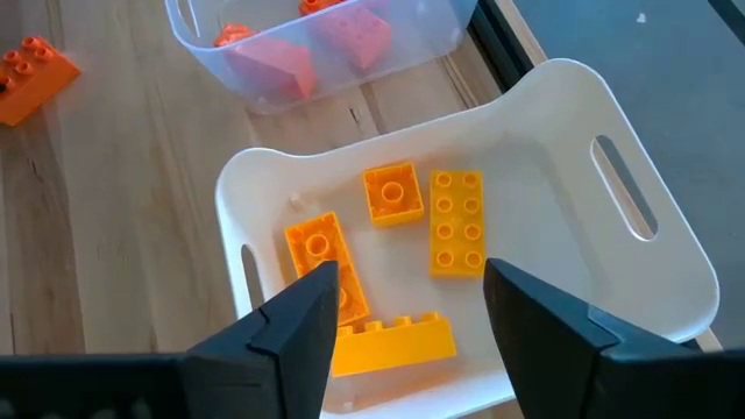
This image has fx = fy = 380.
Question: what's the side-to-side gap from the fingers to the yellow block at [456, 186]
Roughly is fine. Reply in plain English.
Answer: That's 4 cm to the right.

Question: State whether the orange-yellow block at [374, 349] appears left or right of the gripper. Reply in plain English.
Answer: Going by the photo, left.

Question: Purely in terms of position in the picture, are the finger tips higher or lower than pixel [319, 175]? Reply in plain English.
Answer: In the picture, the finger tips appear lower than pixel [319, 175].

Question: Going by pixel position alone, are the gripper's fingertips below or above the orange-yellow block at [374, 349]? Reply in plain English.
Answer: In the image, the gripper's fingertips are above the orange-yellow block at [374, 349].

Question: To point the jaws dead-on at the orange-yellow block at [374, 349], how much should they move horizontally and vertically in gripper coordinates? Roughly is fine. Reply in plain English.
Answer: The in-plane displacement from the gripper axis to the orange-yellow block at [374, 349] amounts to 1 cm to the left and 8 cm down.

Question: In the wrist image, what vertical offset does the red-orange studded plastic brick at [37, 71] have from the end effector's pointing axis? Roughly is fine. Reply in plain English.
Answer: The red-orange studded plastic brick at [37, 71] is 5 cm up.

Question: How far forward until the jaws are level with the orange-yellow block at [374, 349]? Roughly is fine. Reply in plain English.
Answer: Around 6 cm to go.

